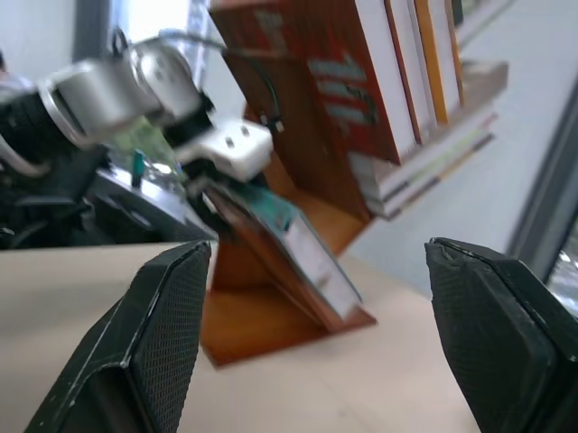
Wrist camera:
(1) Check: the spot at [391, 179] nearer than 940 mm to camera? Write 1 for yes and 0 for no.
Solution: 1
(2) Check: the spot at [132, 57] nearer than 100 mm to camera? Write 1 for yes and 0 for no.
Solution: 0
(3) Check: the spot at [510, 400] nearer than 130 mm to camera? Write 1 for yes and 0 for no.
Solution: 1
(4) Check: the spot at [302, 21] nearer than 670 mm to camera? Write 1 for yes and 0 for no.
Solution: 1
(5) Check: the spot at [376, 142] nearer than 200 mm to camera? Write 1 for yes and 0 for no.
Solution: 0
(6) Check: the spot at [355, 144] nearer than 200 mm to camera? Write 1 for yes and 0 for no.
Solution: 0
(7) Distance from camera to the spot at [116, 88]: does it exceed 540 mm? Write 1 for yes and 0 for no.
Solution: 0
